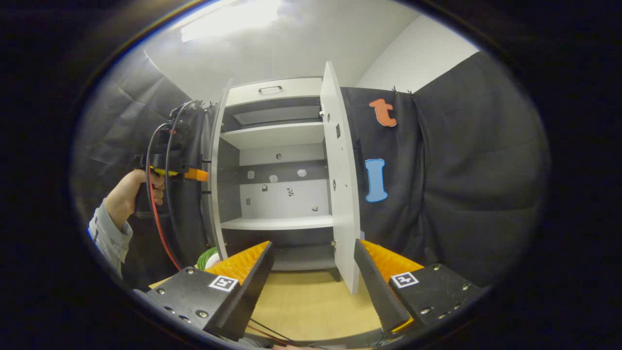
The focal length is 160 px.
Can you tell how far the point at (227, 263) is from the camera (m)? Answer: Approximately 0.095 m.
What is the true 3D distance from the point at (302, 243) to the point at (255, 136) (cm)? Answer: 64.7 cm or so.
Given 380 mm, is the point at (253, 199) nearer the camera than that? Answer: No
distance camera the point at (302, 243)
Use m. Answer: About 0.767 m from the camera.
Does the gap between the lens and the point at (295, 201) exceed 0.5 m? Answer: Yes
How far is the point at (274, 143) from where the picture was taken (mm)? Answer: The depth is 750 mm.
